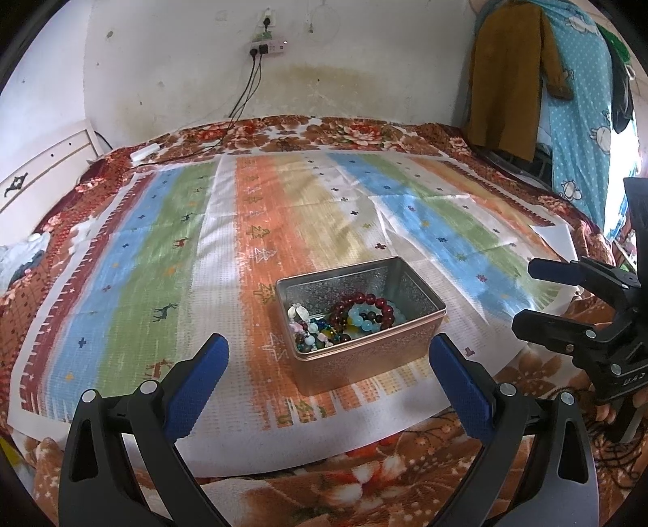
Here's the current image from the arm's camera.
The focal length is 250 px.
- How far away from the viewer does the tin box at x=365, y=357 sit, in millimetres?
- 196 mm, roughly.
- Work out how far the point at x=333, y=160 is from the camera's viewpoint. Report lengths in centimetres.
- 77.3 cm from the camera.
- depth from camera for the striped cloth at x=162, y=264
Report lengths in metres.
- The camera is 0.332 m from the striped cloth at x=162, y=264.
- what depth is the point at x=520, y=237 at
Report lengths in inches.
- 19.2 in.
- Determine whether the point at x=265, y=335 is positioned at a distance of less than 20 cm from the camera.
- No
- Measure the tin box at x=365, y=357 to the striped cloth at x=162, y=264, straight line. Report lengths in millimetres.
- Somewhere around 333 mm.
